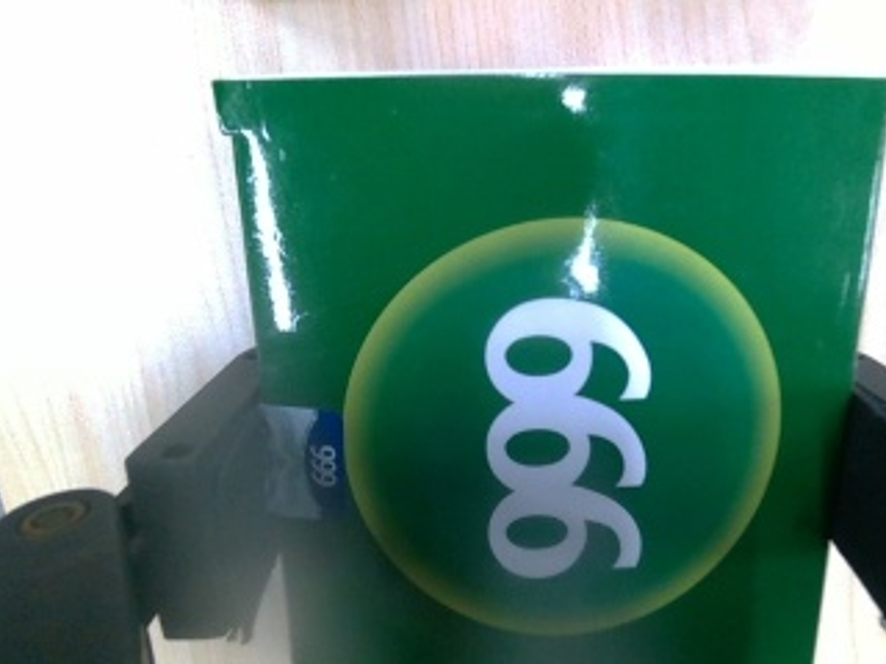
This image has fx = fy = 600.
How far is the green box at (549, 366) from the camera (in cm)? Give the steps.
Real size ≈ 7.4 cm
Opposite edges: (265, 365), (852, 368)
Size in the image = √((852 − 265)² + (368 − 365)²) = 587 px
Distance from the camera = focal length × real size ÷ size in the image = 600 × 7.4 ÷ 587 = 7.6 cm
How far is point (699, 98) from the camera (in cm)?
6.7
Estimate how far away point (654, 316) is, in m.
0.072
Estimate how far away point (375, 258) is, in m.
0.072
